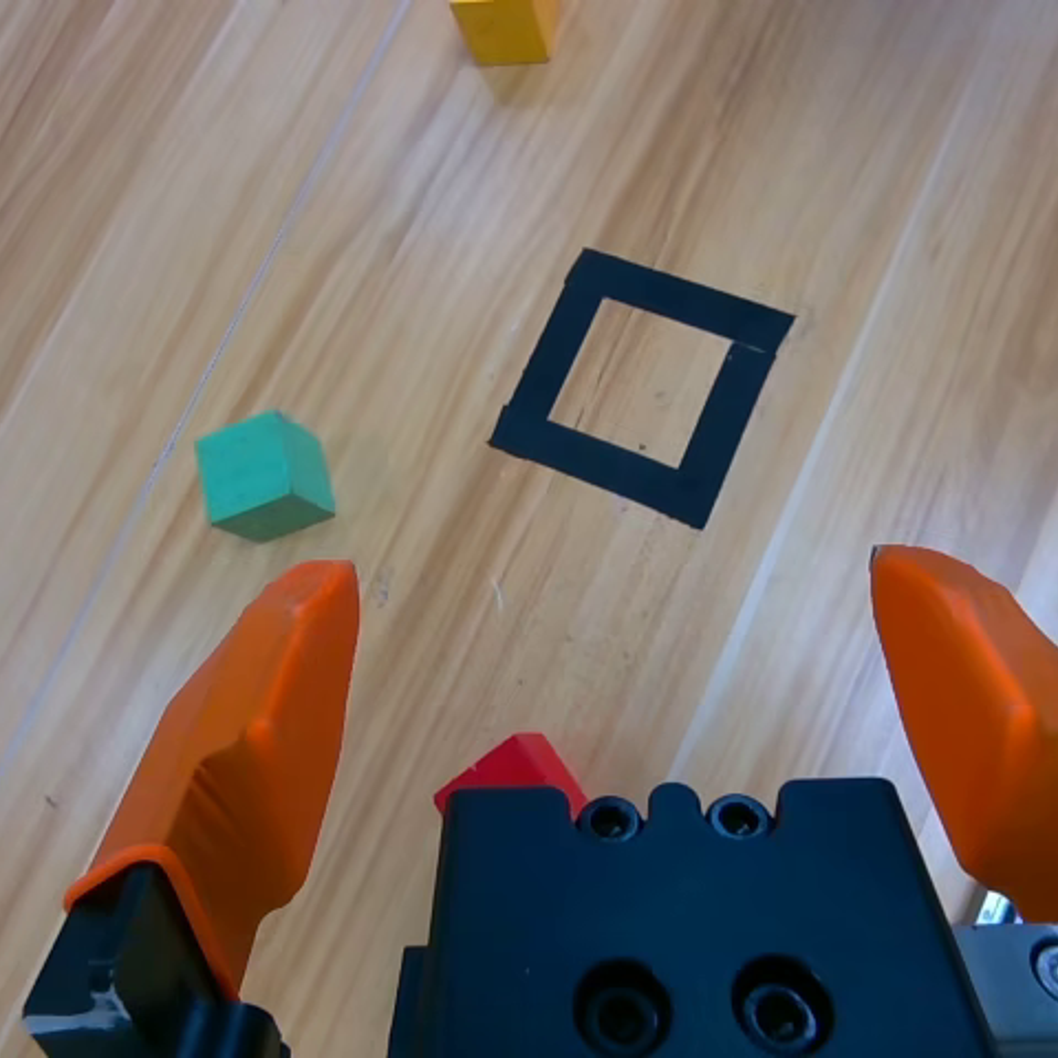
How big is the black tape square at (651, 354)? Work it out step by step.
Actual size ≈ 10.1 cm
Edges: (599, 486), (681, 279)
Size in the image = √((681 - 599)² + (486 - 279)²) = 223 px
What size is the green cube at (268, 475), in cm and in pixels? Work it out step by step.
Actual size ≈ 5.4 cm
Edges: (206, 496), (323, 457)
Size in the image = √((323 - 206)² + (496 - 457)²) = 123 px
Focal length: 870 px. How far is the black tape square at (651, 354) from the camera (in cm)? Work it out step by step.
Depth = focal length × actual size / size in the image = 870 × 10.1 / 223 = 39.4 cm
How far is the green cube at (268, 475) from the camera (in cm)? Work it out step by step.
Depth = focal length × actual size / size in the image = 870 × 5.4 / 123 = 38.2 cm
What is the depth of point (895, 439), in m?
0.349
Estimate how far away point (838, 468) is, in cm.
35.2
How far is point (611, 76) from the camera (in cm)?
41.7
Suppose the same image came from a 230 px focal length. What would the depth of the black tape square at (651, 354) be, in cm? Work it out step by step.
Depth = focal length × actual size / size in the image = 230 × 10.1 / 223 = 10.4 cm
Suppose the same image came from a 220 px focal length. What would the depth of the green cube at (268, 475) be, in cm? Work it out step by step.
Depth = focal length × actual size / size in the image = 220 × 5.4 / 123 = 9.7 cm
